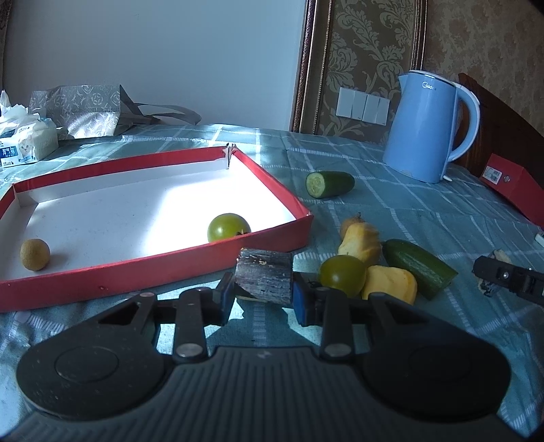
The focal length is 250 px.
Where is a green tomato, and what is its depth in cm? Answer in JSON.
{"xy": [228, 227], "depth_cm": 19.3}
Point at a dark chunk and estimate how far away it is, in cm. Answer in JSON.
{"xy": [265, 275], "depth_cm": 14.1}
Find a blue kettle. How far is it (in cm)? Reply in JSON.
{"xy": [426, 127], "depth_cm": 42.3}
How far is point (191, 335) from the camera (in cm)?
6.7
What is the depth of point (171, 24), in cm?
58.2
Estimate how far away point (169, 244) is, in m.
0.21
